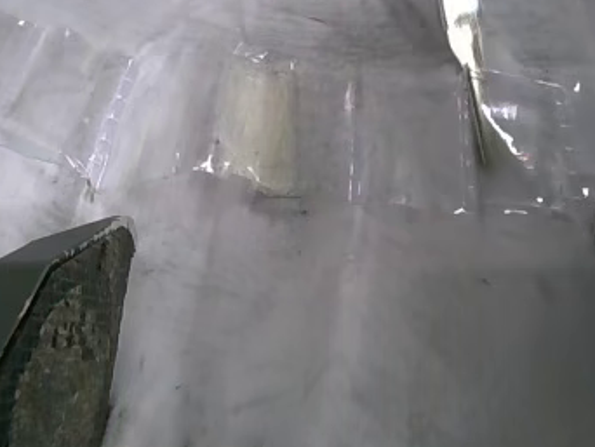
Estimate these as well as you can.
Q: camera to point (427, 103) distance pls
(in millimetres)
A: The range from the camera to point (427, 103) is 113 millimeters.
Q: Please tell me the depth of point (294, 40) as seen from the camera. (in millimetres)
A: Point (294, 40) has a depth from the camera of 124 millimeters.
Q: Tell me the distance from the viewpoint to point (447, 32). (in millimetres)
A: The depth of point (447, 32) is 124 millimeters.
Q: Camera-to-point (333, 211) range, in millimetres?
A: Point (333, 211) appears at a camera distance of 103 millimeters.
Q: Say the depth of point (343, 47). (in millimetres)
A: The image puts point (343, 47) at a depth of 122 millimeters.
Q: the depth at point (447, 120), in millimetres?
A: The camera's distance to point (447, 120) comes out to 111 millimeters.
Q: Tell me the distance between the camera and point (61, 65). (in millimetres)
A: The camera's distance to point (61, 65) comes out to 118 millimeters.
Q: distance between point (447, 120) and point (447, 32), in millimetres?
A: In the real scene, point (447, 120) and point (447, 32) are separated by 23 millimeters, point to point.
